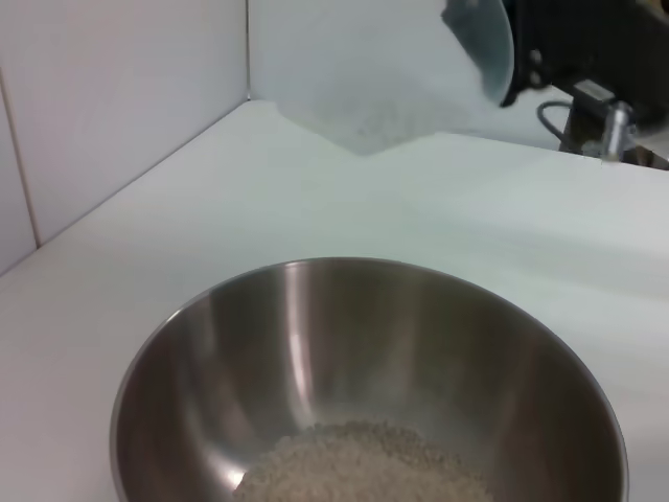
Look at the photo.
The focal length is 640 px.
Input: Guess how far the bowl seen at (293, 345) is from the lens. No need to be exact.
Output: 386 mm
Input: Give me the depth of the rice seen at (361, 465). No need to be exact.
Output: 361 mm
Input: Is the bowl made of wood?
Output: No, it's shiny metal.
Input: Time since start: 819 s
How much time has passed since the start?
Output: 819 s
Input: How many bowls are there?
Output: There is one bowl.
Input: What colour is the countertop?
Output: The countertop is white.
